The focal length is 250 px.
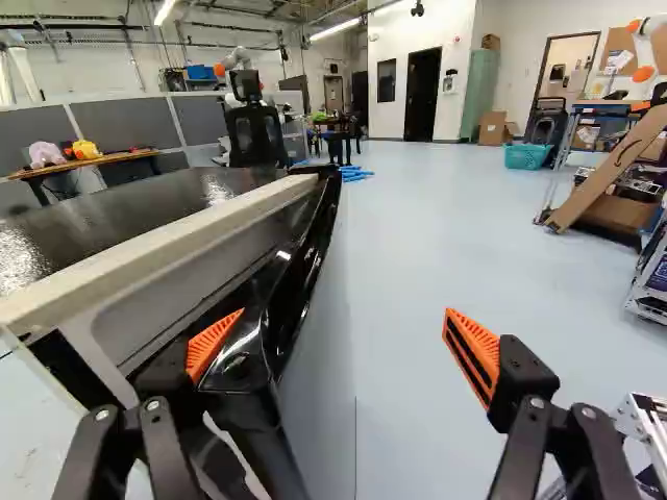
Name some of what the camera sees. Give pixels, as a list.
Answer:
- door [302,275]

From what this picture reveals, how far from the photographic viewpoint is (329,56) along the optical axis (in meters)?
7.261

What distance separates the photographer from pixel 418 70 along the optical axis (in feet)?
19.383

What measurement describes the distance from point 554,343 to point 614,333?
303mm

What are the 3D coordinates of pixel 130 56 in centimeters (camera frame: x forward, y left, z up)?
(466.1, 416.2, 396.2)

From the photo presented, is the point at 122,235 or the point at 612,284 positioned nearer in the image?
the point at 122,235

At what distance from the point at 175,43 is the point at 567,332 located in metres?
7.809

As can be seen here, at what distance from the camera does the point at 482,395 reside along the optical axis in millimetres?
131

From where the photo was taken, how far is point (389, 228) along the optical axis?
6.912 feet

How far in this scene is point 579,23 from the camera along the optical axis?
4113mm

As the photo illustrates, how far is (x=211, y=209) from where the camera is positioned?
0.309 meters

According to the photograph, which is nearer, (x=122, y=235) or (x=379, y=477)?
(x=122, y=235)

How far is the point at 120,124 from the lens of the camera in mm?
2174

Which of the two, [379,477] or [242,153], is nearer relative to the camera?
[379,477]

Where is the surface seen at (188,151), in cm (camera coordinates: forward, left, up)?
(270.2, 171.1, 118.9)

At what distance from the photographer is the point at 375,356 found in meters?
1.026

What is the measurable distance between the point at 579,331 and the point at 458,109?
19.797 ft

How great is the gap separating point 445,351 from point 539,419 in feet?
3.428
